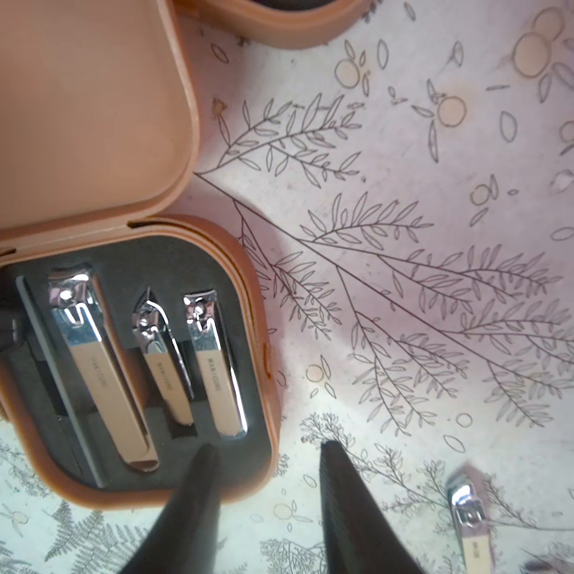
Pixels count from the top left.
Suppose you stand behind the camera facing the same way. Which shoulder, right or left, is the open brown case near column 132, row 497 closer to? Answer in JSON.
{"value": "left"}
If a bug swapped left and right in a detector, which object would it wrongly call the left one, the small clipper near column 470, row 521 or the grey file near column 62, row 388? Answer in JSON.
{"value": "the small clipper"}
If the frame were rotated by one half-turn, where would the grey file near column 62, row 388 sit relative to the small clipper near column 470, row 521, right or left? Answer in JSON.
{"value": "right"}
